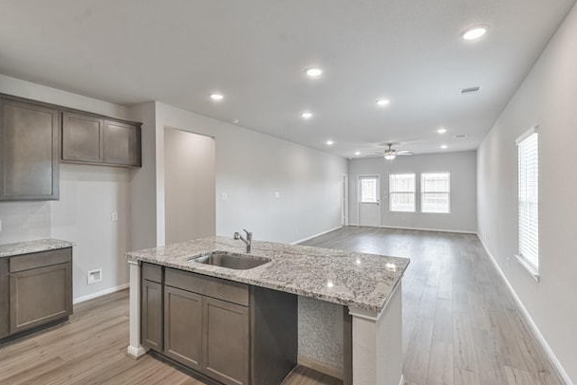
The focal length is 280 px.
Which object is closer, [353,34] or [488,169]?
[353,34]

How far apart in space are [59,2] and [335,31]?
187 cm

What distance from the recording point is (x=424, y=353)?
8.17 feet

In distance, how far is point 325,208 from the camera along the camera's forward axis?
8962 millimetres

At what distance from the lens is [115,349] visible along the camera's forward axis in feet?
8.49

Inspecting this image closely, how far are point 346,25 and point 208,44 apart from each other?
44.8 inches

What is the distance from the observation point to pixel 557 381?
2.07 meters

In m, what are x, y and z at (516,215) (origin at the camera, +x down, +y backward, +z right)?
(0.30, -3.53, 2.90)

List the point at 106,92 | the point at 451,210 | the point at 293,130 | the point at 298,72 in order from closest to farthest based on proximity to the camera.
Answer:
the point at 298,72
the point at 106,92
the point at 293,130
the point at 451,210

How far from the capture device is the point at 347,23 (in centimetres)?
203

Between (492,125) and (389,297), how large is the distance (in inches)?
208

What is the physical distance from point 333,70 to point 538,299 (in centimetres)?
301

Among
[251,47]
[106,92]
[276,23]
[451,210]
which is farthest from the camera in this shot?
[451,210]

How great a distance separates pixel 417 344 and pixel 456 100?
3108 millimetres

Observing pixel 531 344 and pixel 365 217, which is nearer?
pixel 531 344

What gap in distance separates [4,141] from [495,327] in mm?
5317

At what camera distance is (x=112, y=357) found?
246 centimetres

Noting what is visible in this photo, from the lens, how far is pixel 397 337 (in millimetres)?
1870

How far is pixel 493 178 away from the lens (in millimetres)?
5215

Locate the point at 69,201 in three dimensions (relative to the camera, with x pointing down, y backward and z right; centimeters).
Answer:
(11, -357, -275)

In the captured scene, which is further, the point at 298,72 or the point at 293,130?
the point at 293,130

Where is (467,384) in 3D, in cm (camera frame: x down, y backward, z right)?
(143, -207, 133)

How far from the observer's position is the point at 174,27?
212 centimetres
